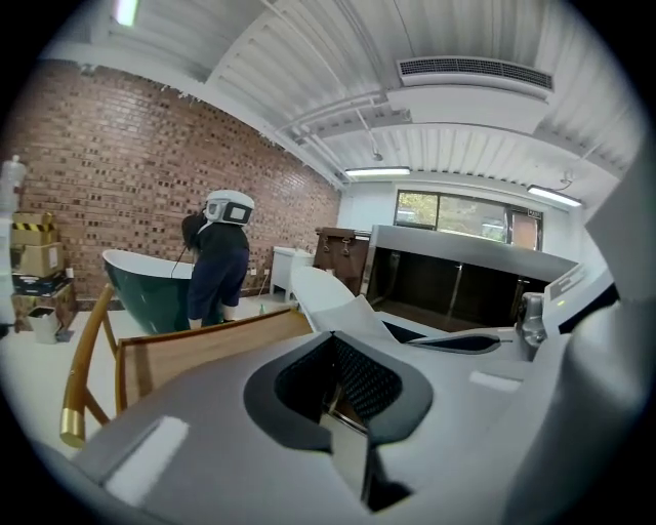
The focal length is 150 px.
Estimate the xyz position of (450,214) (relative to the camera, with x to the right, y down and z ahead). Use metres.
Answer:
(2.657, -0.954, 2.784)

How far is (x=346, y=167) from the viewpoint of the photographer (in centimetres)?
318.5

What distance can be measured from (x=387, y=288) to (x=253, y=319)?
0.734 meters

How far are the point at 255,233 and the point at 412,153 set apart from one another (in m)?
3.019

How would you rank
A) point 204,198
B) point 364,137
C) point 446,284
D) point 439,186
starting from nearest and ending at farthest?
point 446,284 → point 204,198 → point 364,137 → point 439,186

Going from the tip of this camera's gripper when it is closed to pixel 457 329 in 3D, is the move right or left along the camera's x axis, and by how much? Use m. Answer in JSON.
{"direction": "right", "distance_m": 0.455}

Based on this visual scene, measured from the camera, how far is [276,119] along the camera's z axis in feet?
6.123

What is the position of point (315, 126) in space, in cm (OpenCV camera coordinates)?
(-21.6, -217.5, 208.2)

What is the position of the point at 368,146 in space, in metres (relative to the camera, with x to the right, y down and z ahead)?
(0.719, -2.019, 2.365)

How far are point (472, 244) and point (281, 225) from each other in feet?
8.308

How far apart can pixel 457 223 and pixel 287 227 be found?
3500 millimetres

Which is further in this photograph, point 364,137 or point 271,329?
point 364,137

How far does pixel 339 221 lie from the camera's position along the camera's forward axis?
12.846 ft

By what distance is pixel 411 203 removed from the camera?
322.8 cm

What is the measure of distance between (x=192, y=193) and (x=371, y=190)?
3.500 m

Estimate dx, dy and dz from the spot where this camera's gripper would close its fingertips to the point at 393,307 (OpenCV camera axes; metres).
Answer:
(0.267, 0.153, 0.503)

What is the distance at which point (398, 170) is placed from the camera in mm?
2269

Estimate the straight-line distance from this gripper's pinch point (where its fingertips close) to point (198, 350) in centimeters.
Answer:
43.8

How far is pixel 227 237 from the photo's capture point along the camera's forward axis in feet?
3.124

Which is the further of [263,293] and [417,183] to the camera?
[417,183]

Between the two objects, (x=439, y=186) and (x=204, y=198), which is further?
(x=439, y=186)

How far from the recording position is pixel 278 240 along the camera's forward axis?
2530 mm

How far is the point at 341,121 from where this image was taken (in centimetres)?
190.7

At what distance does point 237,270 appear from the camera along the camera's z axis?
43.16 inches

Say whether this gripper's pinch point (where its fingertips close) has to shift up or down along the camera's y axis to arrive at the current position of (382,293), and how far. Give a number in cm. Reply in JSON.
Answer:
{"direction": "down", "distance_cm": 13.6}

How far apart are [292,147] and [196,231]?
213.2 centimetres

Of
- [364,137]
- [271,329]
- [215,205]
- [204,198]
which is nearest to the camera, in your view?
[271,329]
